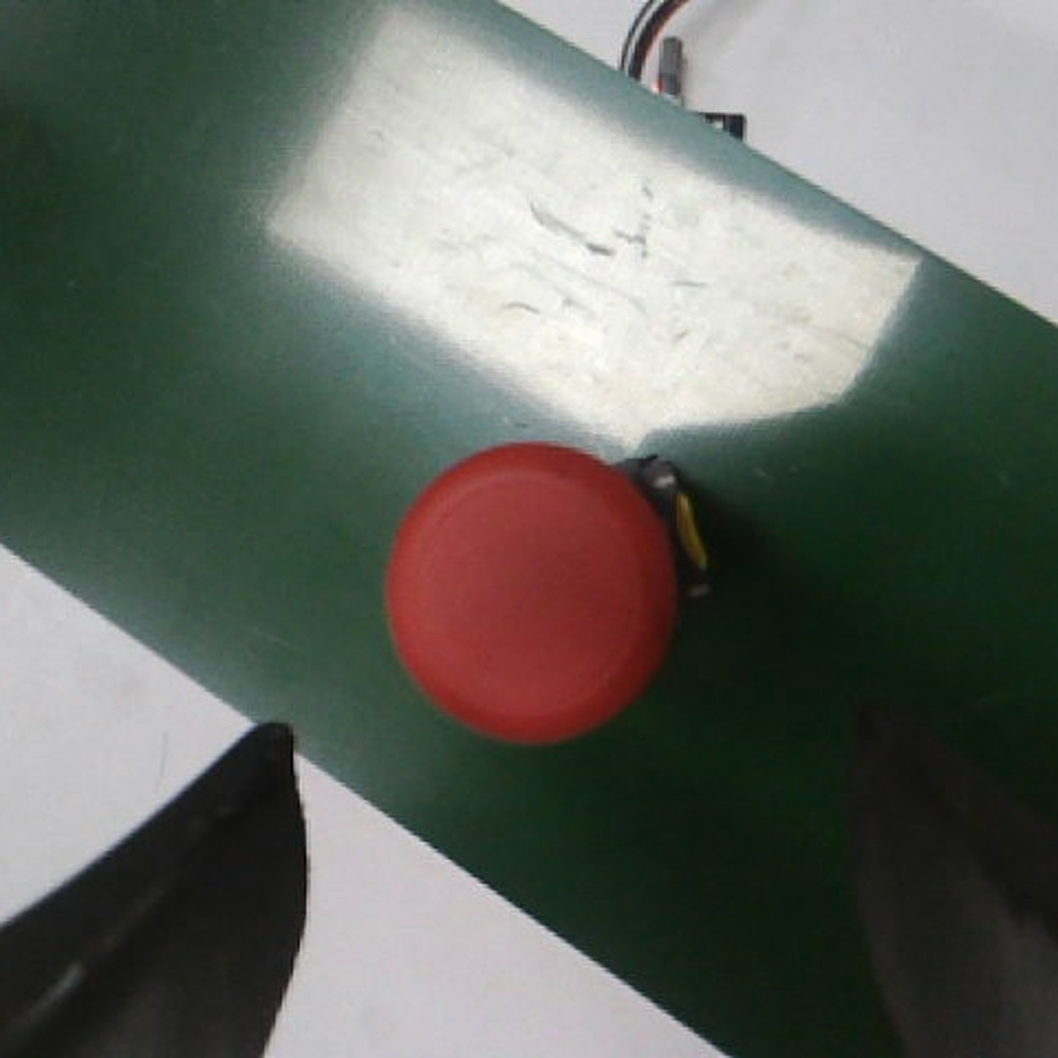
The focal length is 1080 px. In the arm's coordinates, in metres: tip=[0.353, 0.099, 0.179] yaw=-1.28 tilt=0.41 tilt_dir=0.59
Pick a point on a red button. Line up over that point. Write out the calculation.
Red button: at (534, 585)
Spot straight below the gripper: (655, 682)
Offset right in the picture ≈ -0.009 m
Offset up in the picture ≈ 0.023 m
Picture right, in the arm's axes = (cos(yaw), sin(yaw)) = (cos(-1.28), sin(-1.28)) = (0.287, -0.958)
Picture up, in the arm's axes = (-sin(yaw), cos(yaw)) = (0.958, 0.287)
Move = offset right × picture right + offset up × picture up = -0.009 × (0.287, -0.958) + 0.023 × (0.958, 0.287) = (0.019, 0.015) m
Target = tip + move = (0.353, 0.099) + (0.019, 0.015) = (0.372, 0.114) m
Distance to move = √(0.019² + 0.015²) = 0.024 m
Lined up before moving (within 0.02 m)? 0.024 ≥ 0.02, so no
